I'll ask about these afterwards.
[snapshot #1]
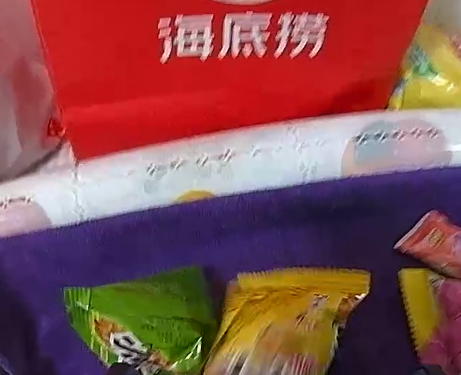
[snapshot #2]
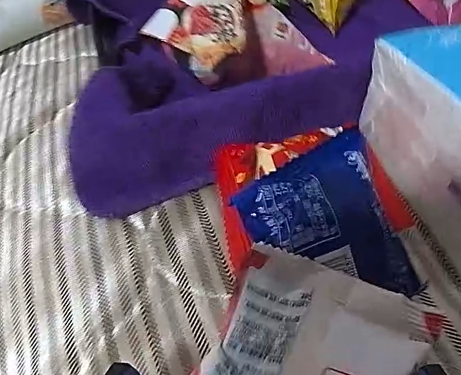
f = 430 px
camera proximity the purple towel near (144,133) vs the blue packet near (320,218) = blue packet
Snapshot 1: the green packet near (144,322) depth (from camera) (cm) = 15.7
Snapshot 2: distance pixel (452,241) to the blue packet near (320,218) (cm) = 5.6
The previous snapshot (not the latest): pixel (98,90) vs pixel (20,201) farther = pixel (98,90)
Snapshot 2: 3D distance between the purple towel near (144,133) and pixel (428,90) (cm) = 10.3
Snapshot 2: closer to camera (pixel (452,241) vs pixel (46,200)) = pixel (452,241)
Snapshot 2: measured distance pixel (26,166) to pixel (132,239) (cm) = 8.6
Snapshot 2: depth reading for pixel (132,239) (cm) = 17.1
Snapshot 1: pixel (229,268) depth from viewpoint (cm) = 22.7
